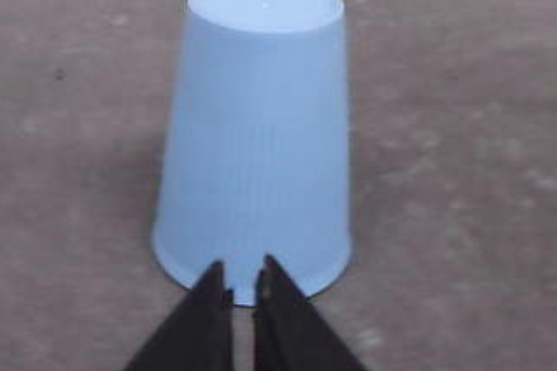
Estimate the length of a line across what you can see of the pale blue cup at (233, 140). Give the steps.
Actual size ≈ 6.9 cm
Edge pixels: (167, 140), (347, 140)
Apparent size = 347 − 167 = 180 px
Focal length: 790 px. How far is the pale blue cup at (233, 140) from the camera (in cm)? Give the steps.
Depth = focal length × actual size ÷ apparent size = 790 × 6.9 ÷ 180 = 30.3 cm
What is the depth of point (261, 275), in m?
0.12
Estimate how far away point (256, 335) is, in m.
0.11
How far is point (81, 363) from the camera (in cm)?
27.7
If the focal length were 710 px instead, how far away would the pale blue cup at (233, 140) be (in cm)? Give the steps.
Depth = focal length × actual size ÷ apparent size = 710 × 6.9 ÷ 180 = 27.2 cm
